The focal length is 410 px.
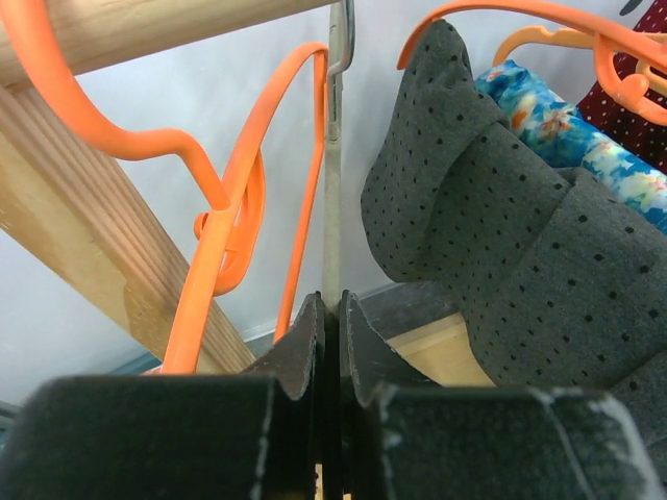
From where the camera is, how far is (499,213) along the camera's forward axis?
0.29 metres

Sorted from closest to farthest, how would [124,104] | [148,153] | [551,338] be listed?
[148,153]
[551,338]
[124,104]

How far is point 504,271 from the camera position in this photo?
295mm

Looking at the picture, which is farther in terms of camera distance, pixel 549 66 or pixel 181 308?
pixel 549 66

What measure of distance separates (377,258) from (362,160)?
0.379 ft

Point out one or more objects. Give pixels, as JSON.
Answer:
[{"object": "bare hanger", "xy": [331, 188]}]

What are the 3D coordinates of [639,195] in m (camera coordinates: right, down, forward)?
(0.209, -0.039, 0.281)

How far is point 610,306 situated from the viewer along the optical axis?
222mm

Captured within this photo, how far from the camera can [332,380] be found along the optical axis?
95 mm

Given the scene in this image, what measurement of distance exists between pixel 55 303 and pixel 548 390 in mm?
549

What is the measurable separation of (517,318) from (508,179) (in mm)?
99

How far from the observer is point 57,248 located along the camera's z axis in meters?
0.10

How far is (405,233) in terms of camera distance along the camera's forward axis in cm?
36.0

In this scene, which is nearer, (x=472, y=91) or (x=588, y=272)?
(x=588, y=272)

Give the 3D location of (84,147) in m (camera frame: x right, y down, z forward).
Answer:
(-0.070, -0.028, 0.110)

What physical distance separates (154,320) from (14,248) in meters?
0.36

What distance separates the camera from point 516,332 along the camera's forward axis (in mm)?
300

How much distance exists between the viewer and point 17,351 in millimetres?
496
